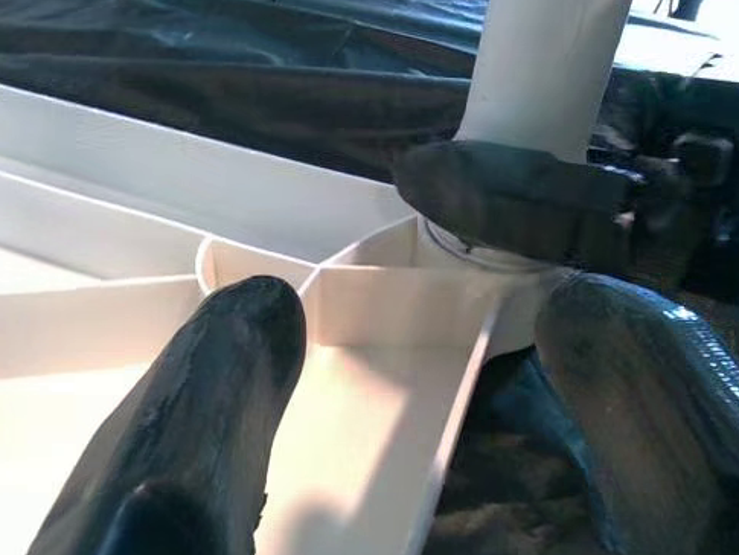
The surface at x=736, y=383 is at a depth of 2.5 inches.
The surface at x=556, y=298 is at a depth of 3.8 inches.
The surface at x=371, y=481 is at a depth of 5.9 inches.
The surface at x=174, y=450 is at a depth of 2.3 inches.
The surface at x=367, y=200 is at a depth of 8.1 inches.
